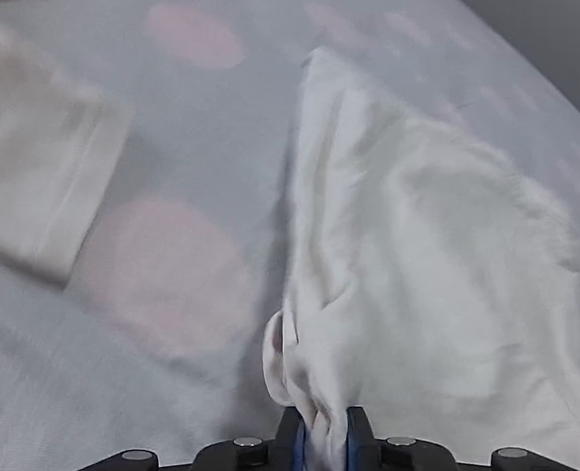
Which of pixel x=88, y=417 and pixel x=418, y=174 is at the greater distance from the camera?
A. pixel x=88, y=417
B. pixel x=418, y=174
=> B.
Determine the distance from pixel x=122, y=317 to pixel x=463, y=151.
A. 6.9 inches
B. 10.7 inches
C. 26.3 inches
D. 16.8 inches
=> B.
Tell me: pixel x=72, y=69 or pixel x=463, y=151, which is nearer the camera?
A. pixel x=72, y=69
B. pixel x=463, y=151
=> A.
